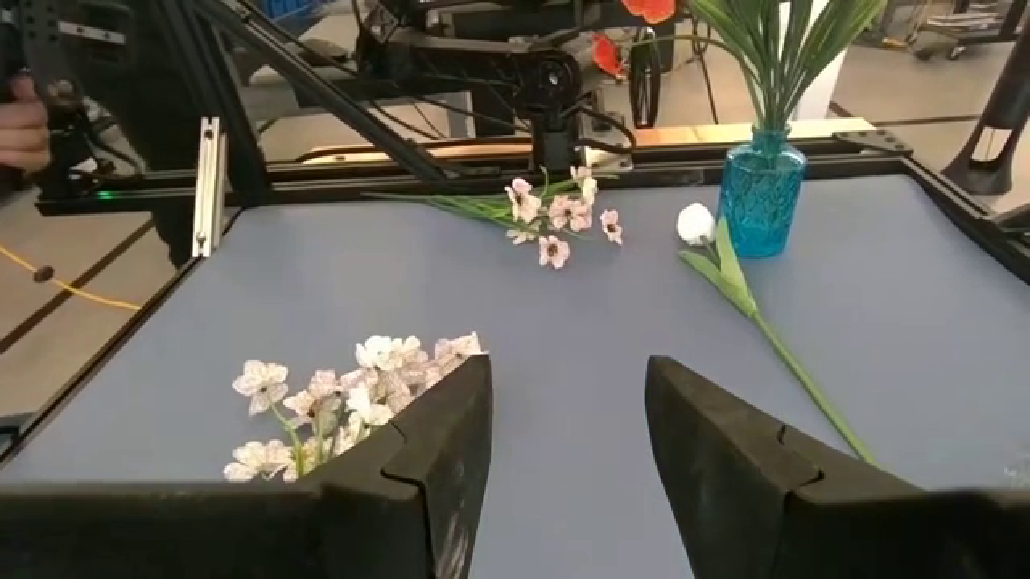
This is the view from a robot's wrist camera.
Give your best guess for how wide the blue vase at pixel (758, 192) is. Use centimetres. It's about 6.0 cm across.
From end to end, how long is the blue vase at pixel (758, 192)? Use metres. Around 0.104 m, longest side.
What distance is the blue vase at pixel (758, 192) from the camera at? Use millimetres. About 424 mm.
